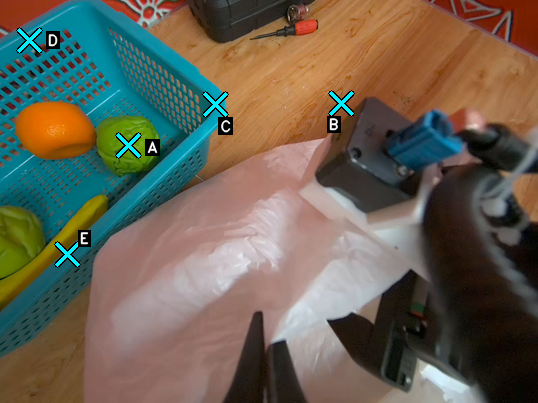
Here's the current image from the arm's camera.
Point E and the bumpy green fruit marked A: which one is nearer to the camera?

point E

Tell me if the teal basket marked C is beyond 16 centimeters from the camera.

yes

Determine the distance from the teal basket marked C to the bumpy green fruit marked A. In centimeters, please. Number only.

12.0

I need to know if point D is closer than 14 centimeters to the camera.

no

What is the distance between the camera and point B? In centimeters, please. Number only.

36.3

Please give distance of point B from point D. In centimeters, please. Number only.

41.6

